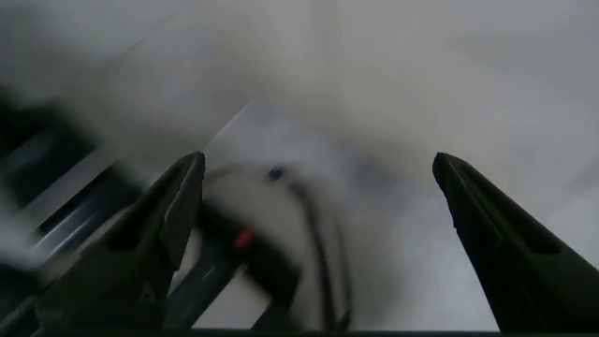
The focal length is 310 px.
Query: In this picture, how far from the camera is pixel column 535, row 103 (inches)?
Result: 11.9 in
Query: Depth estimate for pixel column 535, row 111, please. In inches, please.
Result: 12.2 in
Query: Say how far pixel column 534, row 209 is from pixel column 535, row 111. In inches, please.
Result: 7.3 in
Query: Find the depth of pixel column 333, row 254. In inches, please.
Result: 28.0 in
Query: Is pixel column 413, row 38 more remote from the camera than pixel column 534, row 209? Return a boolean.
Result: false
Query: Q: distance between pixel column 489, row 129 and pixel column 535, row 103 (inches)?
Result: 2.6 in
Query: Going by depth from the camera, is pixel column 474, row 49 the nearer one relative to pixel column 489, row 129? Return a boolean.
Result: true
